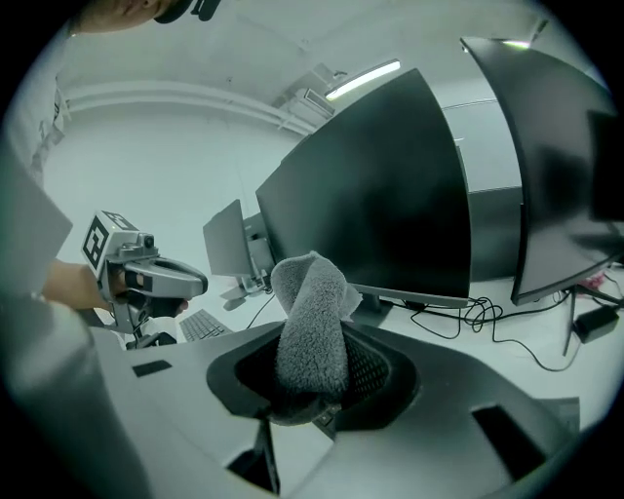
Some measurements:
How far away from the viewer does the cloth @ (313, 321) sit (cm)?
8.4 cm
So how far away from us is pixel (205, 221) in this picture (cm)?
137.8 cm
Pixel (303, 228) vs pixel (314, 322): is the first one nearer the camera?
no
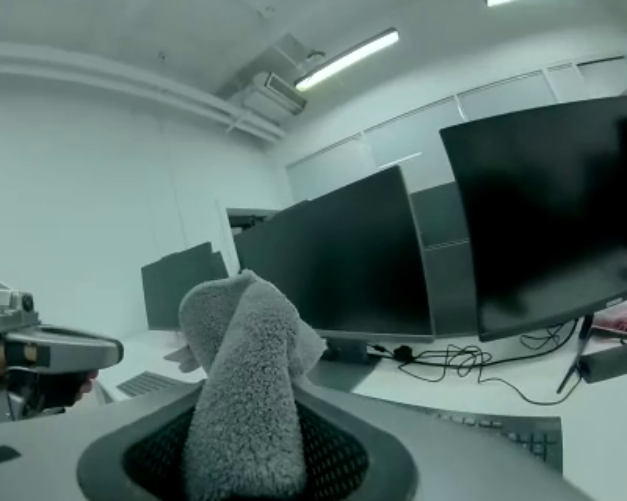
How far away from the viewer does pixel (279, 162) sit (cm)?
355.6 cm
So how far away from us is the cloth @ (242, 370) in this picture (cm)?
7.8 cm
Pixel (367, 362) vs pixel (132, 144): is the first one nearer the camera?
yes
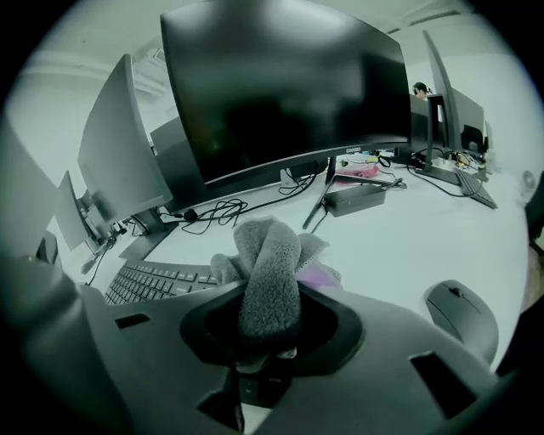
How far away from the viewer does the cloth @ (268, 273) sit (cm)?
8.1 cm
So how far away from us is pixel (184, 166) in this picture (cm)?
40.6 cm
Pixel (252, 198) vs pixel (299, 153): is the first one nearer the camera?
no
